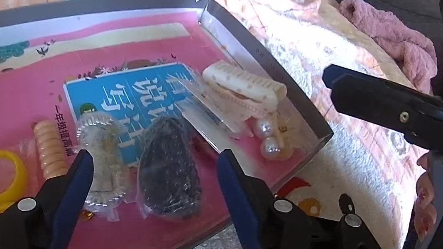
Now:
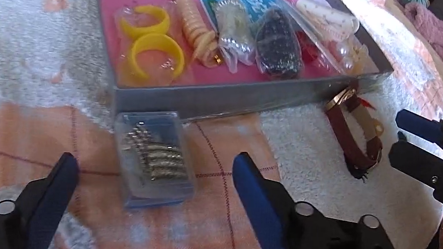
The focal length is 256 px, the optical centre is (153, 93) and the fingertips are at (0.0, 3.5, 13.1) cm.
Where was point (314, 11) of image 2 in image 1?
[225, 83]
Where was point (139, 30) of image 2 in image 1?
out of view
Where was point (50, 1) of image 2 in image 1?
out of view
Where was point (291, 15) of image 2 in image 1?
[192, 107]
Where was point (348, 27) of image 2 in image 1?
[271, 104]
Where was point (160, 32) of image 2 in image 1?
[11, 200]
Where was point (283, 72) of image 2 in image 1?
[174, 211]
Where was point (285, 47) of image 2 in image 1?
[178, 174]
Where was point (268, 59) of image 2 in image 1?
[153, 198]
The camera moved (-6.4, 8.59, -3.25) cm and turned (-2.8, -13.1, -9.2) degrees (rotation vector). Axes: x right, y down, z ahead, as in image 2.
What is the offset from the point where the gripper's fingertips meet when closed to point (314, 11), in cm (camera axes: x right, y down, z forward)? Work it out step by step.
In image 1: (225, 83)
Lens distortion: too large to triangulate
Depth by eye ~ 23.1 cm
Right of the camera ~ 17.6 cm
Down from the camera ~ -9.1 cm
From the fingertips = (right, down, depth) - fingertips = (17.6, -9.1, 23.1) - (0.0, 3.5, 13.1) = (17.6, -12.6, 10.0) cm
Between the fingers? no
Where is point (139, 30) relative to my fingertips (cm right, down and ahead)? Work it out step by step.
In image 1: out of view, so can't triangulate
Depth by eye ~ 17.3 cm
Right of the camera = (x - centre x) * depth / focal length = (139 - 153) * 17.3 / 256 = -0.9 cm
Down from the camera = (y - centre y) * depth / focal length = (30 - 93) * 17.3 / 256 = -4.3 cm
From the fingertips = (right, down, depth) - fingertips = (-0.9, -4.3, 17.3) - (0.0, 3.5, 13.1) = (-0.9, -7.8, 4.2) cm
Between the fingers? no
